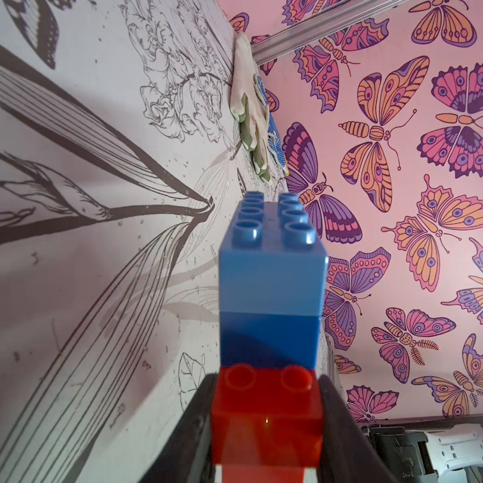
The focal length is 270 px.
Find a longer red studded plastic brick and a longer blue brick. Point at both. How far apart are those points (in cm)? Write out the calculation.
Longer red studded plastic brick: at (265, 409), depth ≈ 7.4 cm
Longer blue brick: at (265, 341), depth ≈ 8.8 cm
Gap in the image plane ≈ 1.3 cm
Depth gap = 8.8 - 7.4 = 1.4 cm
Straight-line distance = sqrt(gap in the image plane^2 + depth gap^2) = sqrt(1.3^2 + 1.4^2) = 1.9 cm
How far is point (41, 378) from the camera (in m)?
0.091
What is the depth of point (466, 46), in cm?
58.7
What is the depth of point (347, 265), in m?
0.729
